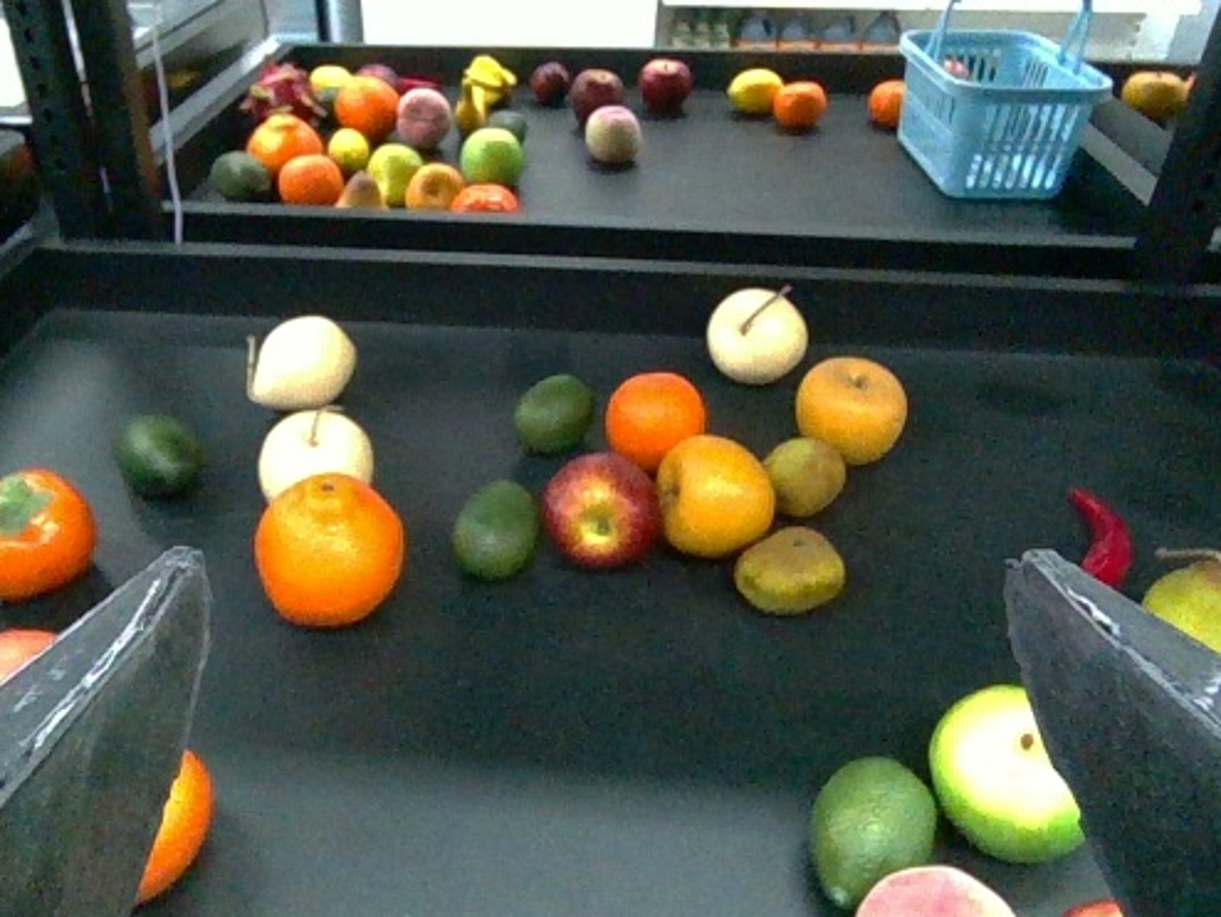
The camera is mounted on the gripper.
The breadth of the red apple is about 8.2 cm.
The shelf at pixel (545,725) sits 59.4 cm from the camera.
